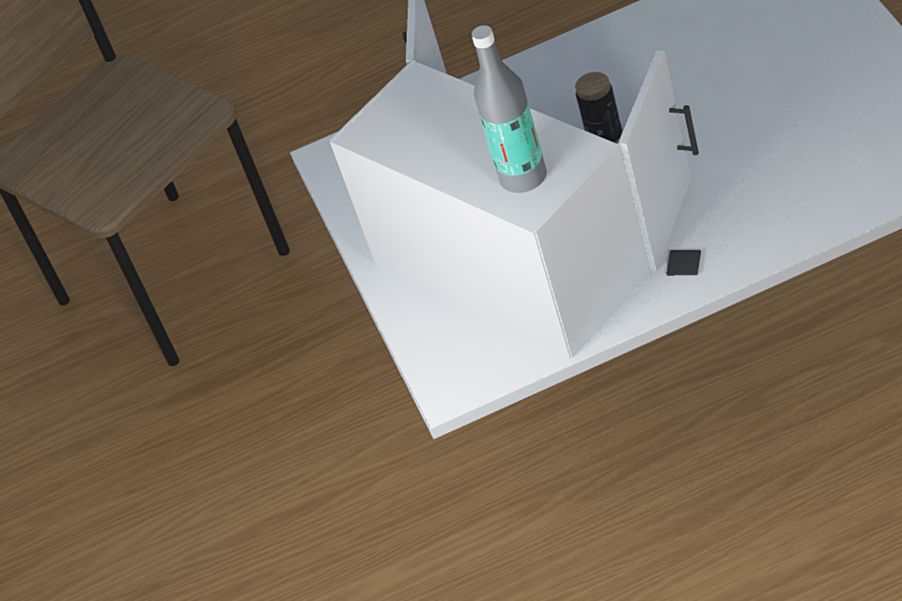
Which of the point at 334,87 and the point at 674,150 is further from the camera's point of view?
the point at 334,87

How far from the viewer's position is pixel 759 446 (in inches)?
178.94

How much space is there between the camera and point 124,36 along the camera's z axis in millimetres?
5908

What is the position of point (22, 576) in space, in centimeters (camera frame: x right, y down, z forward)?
(-90.8, 58.4, 475.8)

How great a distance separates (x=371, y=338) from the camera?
4.986 metres

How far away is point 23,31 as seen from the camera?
4883mm

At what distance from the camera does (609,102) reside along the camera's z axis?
12.724 feet

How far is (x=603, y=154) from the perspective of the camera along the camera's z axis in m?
3.502

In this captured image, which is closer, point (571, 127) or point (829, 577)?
point (571, 127)

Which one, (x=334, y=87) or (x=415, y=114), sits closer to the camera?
(x=415, y=114)

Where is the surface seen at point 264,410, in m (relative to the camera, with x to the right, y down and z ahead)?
(-0.408, 0.241, 4.915)

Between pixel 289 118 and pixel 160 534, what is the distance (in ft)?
4.103

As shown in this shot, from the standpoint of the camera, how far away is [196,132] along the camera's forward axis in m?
4.872

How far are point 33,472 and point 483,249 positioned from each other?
1747mm

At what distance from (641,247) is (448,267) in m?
0.318

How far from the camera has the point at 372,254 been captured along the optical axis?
386.2 centimetres

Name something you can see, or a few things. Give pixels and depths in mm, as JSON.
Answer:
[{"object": "tile", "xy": [683, 263], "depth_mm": 3712}]

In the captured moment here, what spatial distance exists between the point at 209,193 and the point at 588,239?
6.719 feet
